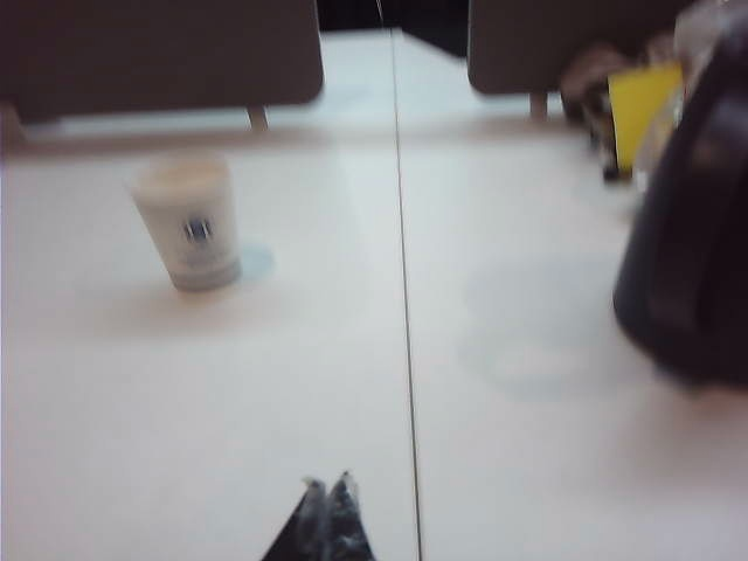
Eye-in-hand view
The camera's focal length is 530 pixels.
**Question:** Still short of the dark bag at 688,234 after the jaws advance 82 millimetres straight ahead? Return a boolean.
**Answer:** true

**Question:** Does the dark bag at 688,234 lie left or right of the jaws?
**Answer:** right

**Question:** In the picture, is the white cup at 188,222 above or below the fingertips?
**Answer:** above

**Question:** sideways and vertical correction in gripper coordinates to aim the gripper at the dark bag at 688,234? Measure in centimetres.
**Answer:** 15.8 right, 3.8 down

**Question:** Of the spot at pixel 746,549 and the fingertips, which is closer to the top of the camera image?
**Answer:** the fingertips

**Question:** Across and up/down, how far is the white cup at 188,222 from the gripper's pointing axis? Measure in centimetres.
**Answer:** 13.0 left, 7.9 down

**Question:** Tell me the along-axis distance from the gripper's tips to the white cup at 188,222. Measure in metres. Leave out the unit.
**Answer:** 0.271

